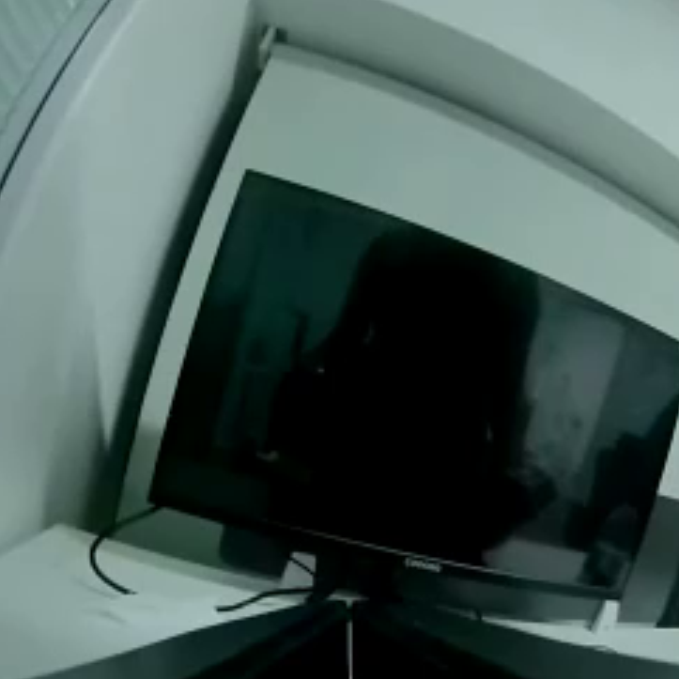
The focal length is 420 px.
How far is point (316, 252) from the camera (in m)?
0.44
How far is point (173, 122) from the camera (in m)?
0.61
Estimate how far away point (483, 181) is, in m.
0.88
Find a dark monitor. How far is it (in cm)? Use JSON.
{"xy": [387, 393], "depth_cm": 45.2}
